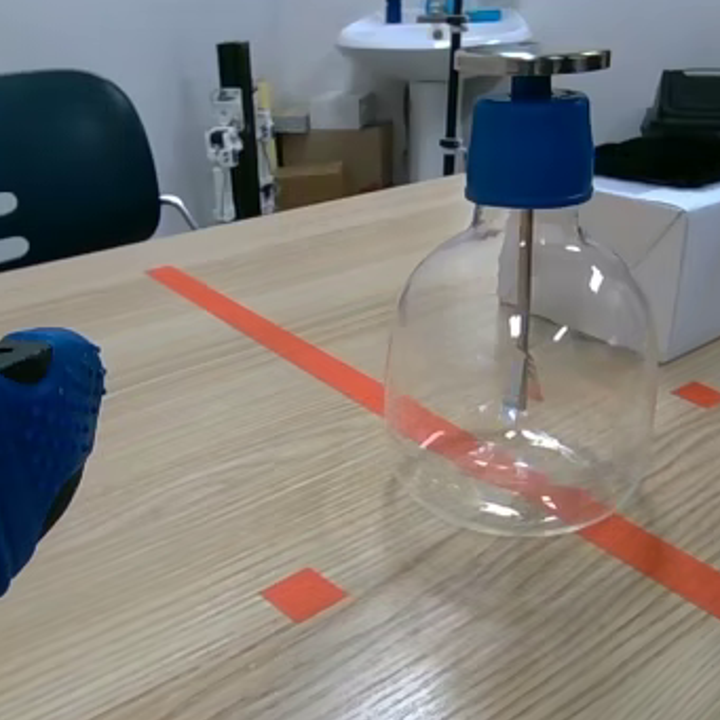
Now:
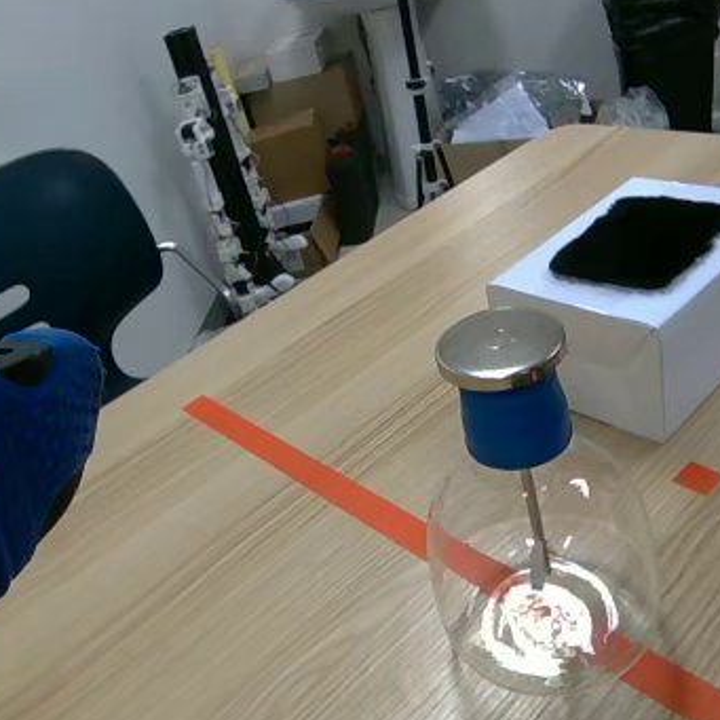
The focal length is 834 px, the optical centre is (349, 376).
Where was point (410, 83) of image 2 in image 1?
[444, 141]
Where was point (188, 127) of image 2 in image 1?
[219, 134]
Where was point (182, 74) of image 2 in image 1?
[225, 84]
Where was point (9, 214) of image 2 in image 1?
[19, 118]
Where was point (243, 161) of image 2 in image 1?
[264, 187]
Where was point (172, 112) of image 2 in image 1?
[205, 117]
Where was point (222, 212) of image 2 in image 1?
hidden
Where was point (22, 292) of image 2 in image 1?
[9, 200]
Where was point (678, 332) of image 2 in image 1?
[706, 233]
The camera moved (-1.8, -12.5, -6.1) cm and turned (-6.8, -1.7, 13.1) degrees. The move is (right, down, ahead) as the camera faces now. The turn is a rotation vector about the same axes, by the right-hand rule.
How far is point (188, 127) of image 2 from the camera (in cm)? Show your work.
In image 1: (219, 134)
Lens distortion: small
Corrected for the turn = (219, 134) rotated by (6.8, 1.7, -13.1) degrees = (175, 60)
Disparity in y = 60 − 127 = -67 px
Pixels from centre = 60 − 376 = -316 px
Depth = (focal length × move down − pixels from centre × move ahead) ÷ disparity = (834 × (-12.5) − (-316) × (-6.1)) ÷ (-67) = (-10425 − 1927.6) ÷ (-67) = -12352.6 ÷ (-67) = 184.4 cm
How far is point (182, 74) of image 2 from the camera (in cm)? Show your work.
In image 1: (225, 84)
Lens distortion: small
Corrected for the turn = (225, 84) rotated by (6.8, 1.7, -13.1) degrees = (168, 6)
Disparity in y = 6 − 74 = -68 px
Pixels from centre = 6 − 376 = -370 px
Depth = (focal length × move down − pixels from centre × move ahead) ÷ disparity = (834 × (-12.5) − (-370) × (-6.1)) ÷ (-68) = (-10425 − 2257) ÷ (-68) = -12682 ÷ (-68) = 186.5 cm
